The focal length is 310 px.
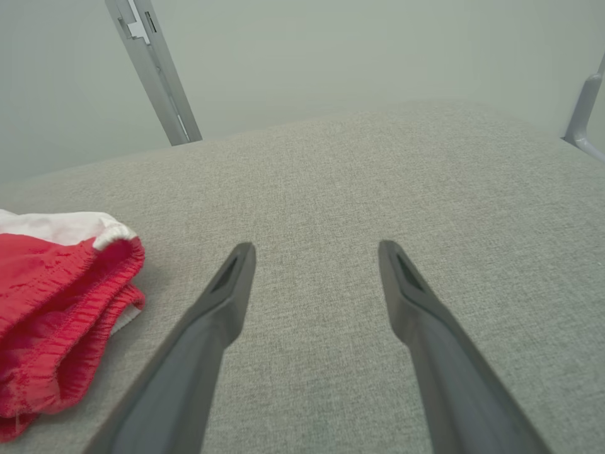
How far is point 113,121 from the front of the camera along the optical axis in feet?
2.05

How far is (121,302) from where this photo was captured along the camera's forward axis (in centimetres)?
16.5

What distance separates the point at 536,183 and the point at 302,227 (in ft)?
0.61

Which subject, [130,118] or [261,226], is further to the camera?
[130,118]

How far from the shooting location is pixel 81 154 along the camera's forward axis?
0.66 meters

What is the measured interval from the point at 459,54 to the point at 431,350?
28.53 inches

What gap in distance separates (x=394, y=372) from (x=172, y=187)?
244mm

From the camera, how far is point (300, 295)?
0.18 meters

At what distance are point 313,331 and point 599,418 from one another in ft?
0.42

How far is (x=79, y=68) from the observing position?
1.840ft

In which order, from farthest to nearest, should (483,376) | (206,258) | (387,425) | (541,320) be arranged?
(206,258) → (541,320) → (387,425) → (483,376)

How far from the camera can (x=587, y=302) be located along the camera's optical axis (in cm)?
16.0

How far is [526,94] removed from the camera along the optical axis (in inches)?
26.79

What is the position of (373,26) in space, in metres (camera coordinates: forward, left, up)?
(0.572, -0.132, 0.374)

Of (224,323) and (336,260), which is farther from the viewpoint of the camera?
(336,260)

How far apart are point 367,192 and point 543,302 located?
0.14 metres

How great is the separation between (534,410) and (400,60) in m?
0.64

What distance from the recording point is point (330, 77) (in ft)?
2.04

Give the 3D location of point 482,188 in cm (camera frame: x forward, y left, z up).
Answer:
(23.9, -14.0, 3.0)

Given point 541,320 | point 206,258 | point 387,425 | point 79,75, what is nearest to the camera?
point 387,425

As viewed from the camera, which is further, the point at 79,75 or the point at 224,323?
the point at 79,75

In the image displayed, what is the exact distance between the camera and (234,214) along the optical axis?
0.25m

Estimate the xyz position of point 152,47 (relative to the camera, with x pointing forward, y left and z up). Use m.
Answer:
(0.561, 0.273, 0.327)
